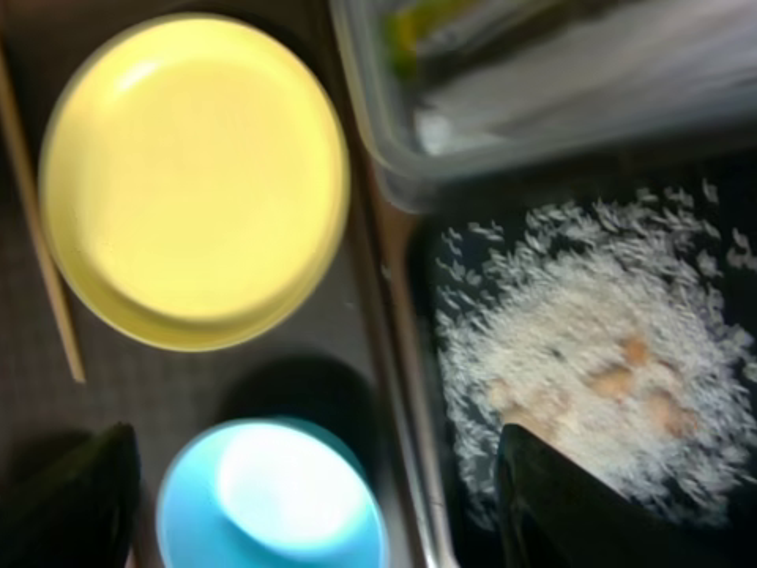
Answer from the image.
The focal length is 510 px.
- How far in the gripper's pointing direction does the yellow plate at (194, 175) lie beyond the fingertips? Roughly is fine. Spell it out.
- Two hundred thirty millimetres
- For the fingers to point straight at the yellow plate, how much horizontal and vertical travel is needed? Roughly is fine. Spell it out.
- Left: seventy-one millimetres, up: two millimetres
